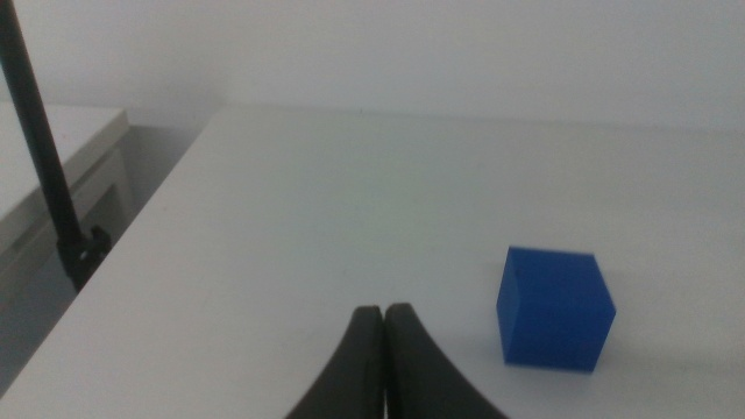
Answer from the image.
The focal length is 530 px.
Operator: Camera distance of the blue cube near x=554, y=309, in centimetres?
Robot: Somewhere near 28.1 centimetres.
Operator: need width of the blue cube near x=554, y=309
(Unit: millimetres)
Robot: I'd say 67 millimetres.
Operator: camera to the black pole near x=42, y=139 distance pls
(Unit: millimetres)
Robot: Maybe 395 millimetres.
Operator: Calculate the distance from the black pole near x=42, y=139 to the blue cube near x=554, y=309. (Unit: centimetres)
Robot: Around 37.6 centimetres, point to point.
